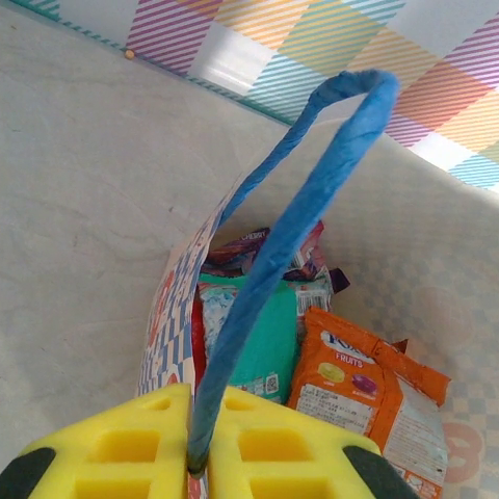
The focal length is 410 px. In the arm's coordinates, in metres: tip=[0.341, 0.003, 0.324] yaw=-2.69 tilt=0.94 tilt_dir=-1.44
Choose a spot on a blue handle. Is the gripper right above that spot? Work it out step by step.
Blue handle: at (359, 132)
Spot straight below the gripper: (58, 425)
Offset right in the picture ≈ -0.006 m (as if seen from straight overhead; perspective puts the point's pixel right of the landing spot)
Offset up in the picture ≈ 0.026 m
Picture right, in the arm's axes = (cos(yaw), sin(yaw)) = (cos(-2.69), sin(-2.69)) = (-0.900, -0.436)
Picture up, in the arm's axes = (-sin(yaw), cos(yaw)) = (0.436, -0.900)
Move = offset right × picture right + offset up × picture up = -0.006 × (-0.900, -0.436) + 0.026 × (0.436, -0.900) = (0.017, -0.021) m
Target = tip + move = (0.341, 0.003) + (0.017, -0.021) = (0.358, -0.018) m
Length of the move = √(0.017² + (-0.021)²) = 0.027 m
Lined up (within 0.02 m)? 0.027 ≥ 0.02, so no
